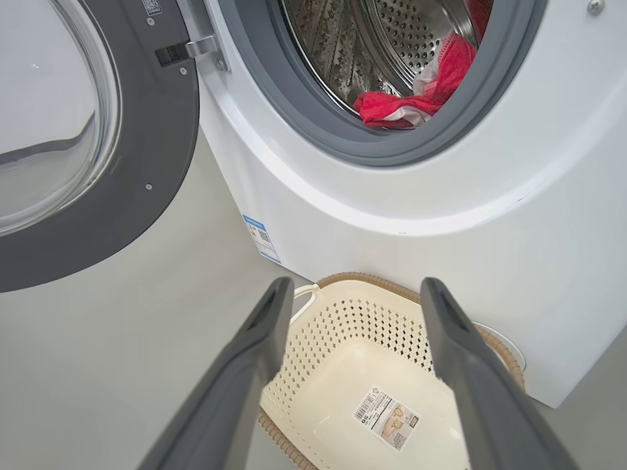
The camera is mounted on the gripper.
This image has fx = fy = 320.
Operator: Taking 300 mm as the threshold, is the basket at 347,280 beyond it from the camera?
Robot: Yes.
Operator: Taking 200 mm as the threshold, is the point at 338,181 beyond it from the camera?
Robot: Yes.
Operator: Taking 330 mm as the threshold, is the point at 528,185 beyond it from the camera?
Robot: No.
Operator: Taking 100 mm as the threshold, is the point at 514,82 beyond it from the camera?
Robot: Yes.
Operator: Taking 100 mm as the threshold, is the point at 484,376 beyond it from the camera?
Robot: No.
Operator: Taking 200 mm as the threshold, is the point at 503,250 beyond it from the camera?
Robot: Yes.
